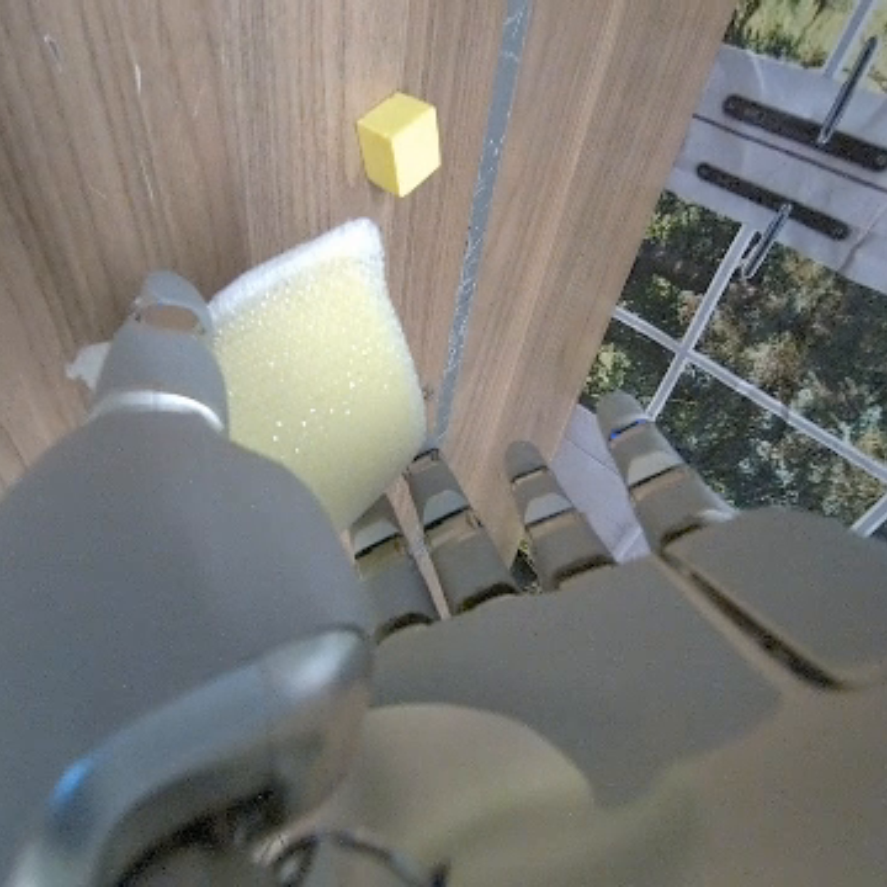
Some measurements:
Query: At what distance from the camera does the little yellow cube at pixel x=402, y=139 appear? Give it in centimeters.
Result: It's about 22.9 centimeters away.
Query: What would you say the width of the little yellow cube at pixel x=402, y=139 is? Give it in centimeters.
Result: About 3.5 centimeters, judging by the image.
